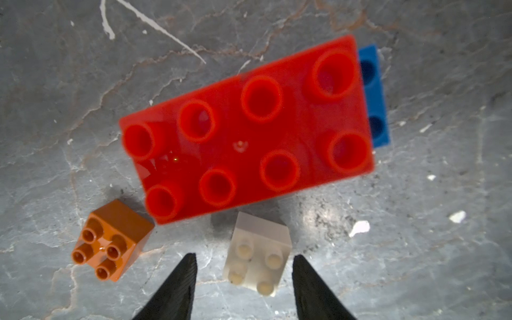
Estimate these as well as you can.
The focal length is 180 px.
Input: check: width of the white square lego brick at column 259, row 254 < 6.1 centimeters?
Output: Yep
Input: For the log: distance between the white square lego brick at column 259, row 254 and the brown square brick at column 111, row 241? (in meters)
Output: 0.085 meters
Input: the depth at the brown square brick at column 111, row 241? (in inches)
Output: 4.1 inches
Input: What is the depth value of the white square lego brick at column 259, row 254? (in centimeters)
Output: 9.5 centimeters
